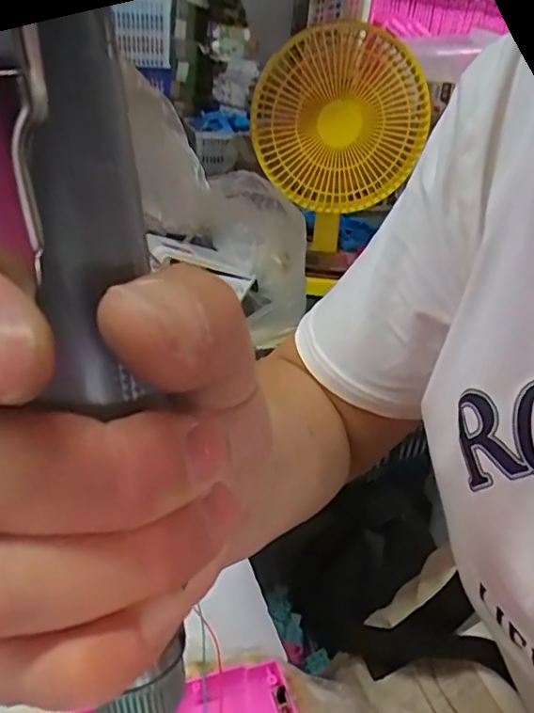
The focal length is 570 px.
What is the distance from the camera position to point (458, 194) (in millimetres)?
260

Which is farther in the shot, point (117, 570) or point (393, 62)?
point (393, 62)

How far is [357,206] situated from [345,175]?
1.71 inches

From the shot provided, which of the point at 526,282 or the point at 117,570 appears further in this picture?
the point at 526,282

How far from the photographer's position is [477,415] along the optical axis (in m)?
0.243

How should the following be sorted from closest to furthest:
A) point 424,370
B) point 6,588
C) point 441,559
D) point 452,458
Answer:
1. point 6,588
2. point 452,458
3. point 424,370
4. point 441,559

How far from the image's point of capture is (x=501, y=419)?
0.236 metres

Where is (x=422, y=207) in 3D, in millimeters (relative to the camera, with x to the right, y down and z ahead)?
(76, -73, 279)

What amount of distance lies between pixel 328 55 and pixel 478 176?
1.720ft

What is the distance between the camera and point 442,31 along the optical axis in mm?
2033

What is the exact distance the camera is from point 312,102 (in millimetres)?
682

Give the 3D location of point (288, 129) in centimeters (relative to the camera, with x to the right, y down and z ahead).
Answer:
(2.7, -28.7, 71.7)

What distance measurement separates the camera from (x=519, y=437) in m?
0.232

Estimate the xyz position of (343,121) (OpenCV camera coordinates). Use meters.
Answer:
(0.096, -0.295, 0.715)

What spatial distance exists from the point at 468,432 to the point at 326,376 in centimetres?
10.0

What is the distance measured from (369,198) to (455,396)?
1.767ft

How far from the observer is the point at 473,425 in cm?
24.4

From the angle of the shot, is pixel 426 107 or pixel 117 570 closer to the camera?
pixel 117 570

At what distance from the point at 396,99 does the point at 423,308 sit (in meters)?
0.500

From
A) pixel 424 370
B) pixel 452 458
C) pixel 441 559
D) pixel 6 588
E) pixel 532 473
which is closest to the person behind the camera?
pixel 6 588

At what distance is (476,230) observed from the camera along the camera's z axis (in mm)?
257

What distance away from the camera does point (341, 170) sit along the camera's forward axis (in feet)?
2.419

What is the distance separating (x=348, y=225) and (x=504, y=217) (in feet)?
2.510
